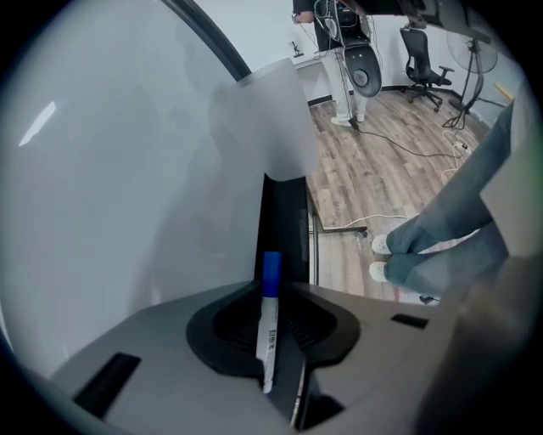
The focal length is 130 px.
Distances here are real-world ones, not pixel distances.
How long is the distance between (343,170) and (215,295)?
1176mm

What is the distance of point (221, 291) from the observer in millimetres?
76

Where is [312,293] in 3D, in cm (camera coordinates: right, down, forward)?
(2.6, 4.9, 7.3)

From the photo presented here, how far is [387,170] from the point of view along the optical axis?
30.99 inches

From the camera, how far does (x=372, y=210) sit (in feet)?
2.59

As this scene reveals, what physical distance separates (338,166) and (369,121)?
2.345 feet

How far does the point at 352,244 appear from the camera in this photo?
81.3 cm

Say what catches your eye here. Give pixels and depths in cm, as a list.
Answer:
- whiteboard marker [269, 323]: 9.0 cm

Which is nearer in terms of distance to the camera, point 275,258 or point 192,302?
point 192,302

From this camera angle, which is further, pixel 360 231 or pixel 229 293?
pixel 360 231

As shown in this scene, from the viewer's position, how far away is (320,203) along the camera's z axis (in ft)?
3.17

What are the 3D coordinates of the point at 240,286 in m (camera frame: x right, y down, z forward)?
(-0.023, 0.051, 0.086)

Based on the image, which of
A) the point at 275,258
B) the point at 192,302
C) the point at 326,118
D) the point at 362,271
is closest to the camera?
the point at 192,302

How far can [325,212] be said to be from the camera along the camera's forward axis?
36.63 inches

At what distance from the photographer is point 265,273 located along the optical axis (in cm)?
10.1

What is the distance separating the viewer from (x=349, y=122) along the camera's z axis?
940mm

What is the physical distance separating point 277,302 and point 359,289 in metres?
0.95

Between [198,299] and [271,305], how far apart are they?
0.06 m
